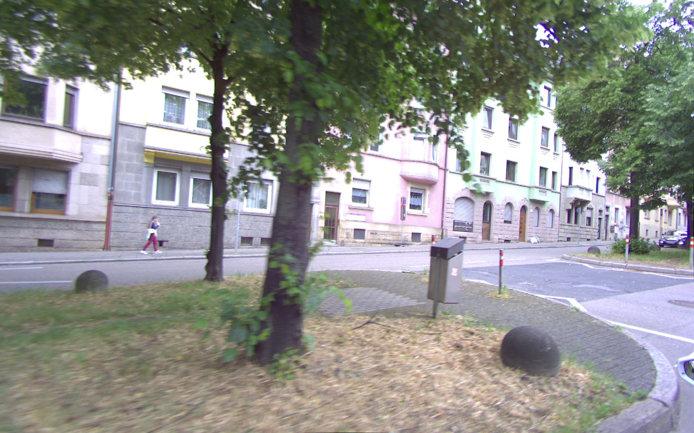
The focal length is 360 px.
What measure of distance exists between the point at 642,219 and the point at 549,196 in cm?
2329

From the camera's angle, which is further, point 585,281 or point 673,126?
point 673,126

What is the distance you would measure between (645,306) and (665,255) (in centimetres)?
1155

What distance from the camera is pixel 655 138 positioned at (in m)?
12.7

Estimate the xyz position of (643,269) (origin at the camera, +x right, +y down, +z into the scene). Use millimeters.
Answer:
(9233, 1524, 11190)

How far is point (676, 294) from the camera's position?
24.4 feet

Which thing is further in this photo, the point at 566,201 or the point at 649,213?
the point at 649,213

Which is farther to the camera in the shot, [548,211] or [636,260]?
[548,211]

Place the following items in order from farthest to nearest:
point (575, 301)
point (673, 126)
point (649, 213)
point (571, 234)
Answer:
1. point (649, 213)
2. point (571, 234)
3. point (673, 126)
4. point (575, 301)

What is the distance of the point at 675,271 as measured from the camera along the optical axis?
1111 centimetres

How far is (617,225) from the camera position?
39.6 metres

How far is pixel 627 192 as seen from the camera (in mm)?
14508

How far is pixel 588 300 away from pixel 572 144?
618 inches

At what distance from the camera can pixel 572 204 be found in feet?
110

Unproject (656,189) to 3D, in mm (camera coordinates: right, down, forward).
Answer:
(12109, -1131, 14043)

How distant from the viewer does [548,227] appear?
31.0 metres

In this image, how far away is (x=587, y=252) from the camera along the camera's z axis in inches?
618

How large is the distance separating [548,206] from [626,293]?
86.8 ft

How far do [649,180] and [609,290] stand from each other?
10013 mm

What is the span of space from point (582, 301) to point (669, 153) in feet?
36.3

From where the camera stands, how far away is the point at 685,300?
22.9 feet

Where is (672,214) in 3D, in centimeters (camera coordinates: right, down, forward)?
(4748, -68, 5229)

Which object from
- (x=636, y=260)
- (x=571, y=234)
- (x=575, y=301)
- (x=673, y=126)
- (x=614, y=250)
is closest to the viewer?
(x=575, y=301)
